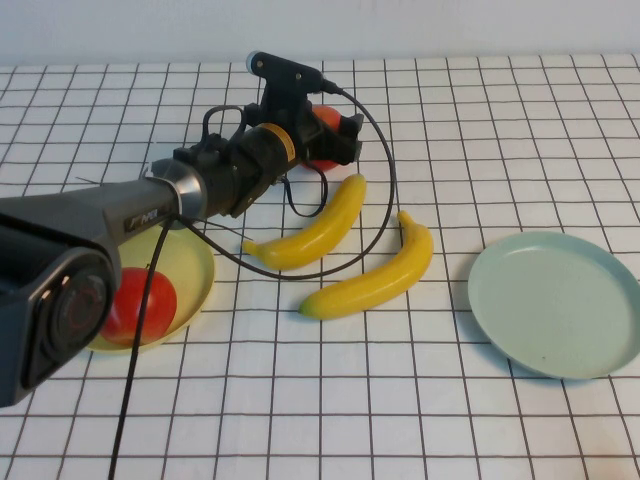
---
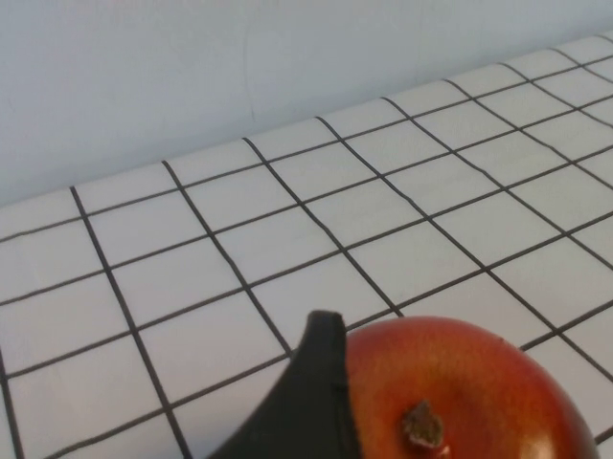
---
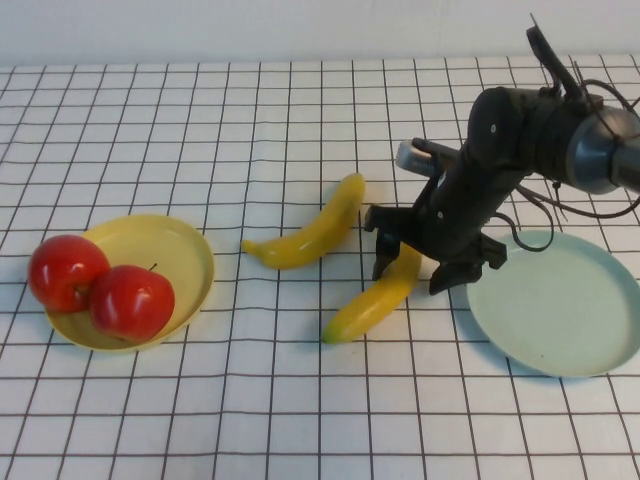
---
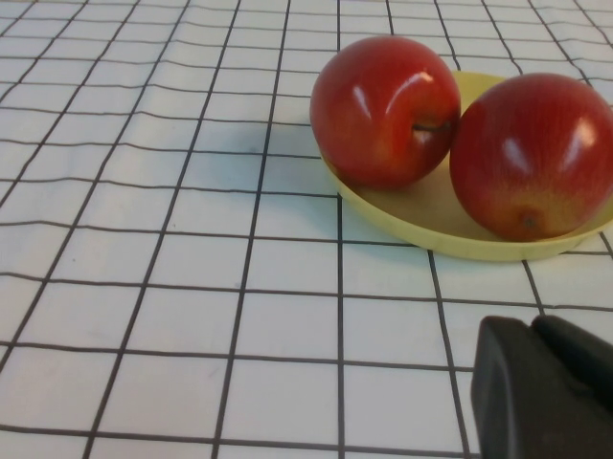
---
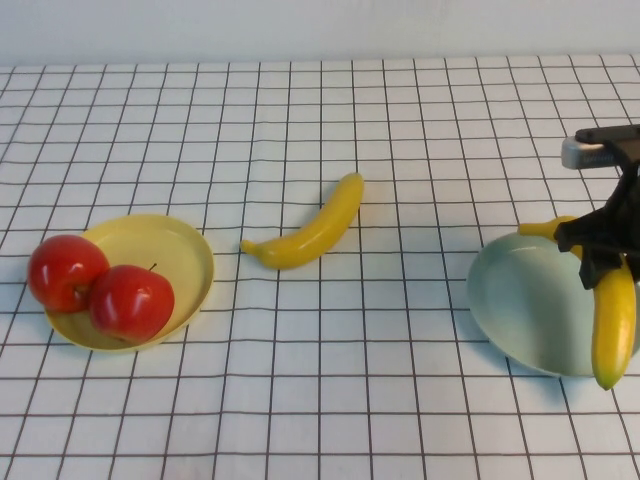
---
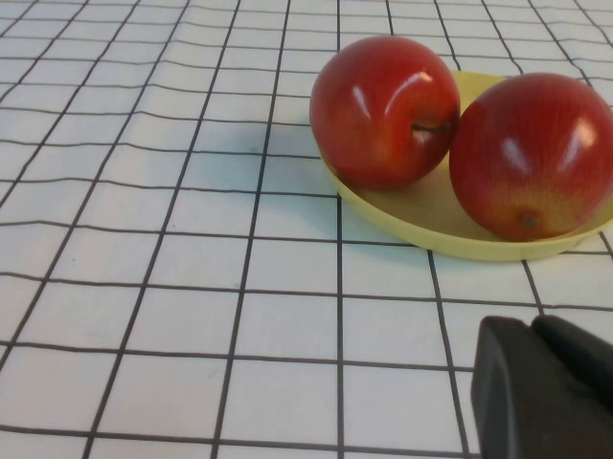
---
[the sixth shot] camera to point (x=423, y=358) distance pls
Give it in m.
0.261 meters.
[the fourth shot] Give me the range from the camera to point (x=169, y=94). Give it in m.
0.441 meters.
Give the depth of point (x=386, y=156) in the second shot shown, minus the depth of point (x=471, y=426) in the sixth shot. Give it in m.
0.094 meters.
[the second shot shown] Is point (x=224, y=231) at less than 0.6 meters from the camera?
Yep.
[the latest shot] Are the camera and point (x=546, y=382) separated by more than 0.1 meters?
Nope.
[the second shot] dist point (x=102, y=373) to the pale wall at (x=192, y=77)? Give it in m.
0.163 meters.
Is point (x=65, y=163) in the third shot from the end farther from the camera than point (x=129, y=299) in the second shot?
Yep.
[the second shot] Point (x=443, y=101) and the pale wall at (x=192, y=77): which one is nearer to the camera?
The pale wall at (x=192, y=77).
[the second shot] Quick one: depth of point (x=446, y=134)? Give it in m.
0.346 meters.
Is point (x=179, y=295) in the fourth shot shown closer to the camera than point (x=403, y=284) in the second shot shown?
Nope.
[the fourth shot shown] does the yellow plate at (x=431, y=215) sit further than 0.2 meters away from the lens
Yep.
